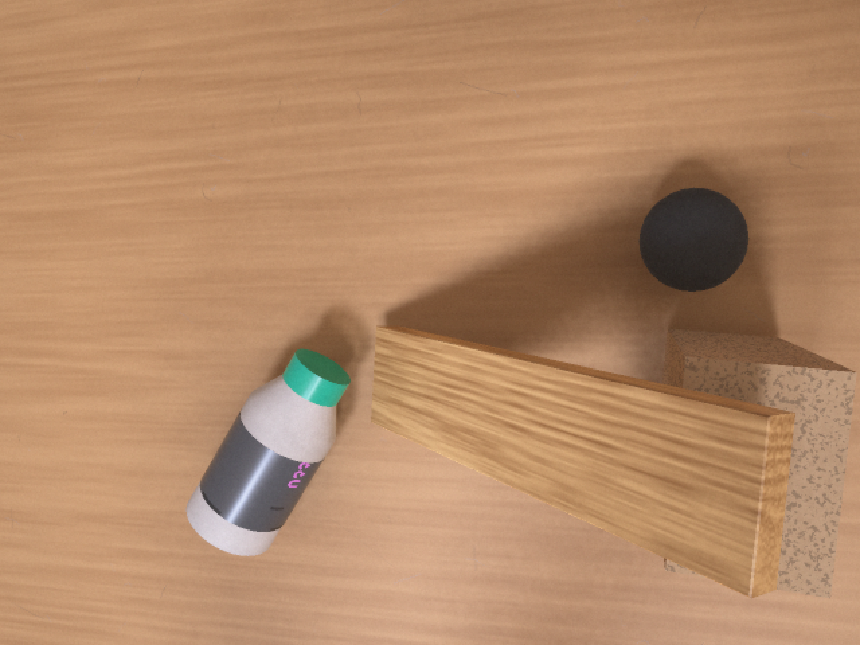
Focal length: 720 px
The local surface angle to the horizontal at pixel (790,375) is 0 degrees.
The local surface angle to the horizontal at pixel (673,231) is 25 degrees.
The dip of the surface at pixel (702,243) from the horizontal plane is 8 degrees.
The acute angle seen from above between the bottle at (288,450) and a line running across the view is 57 degrees.
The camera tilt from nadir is 16 degrees.
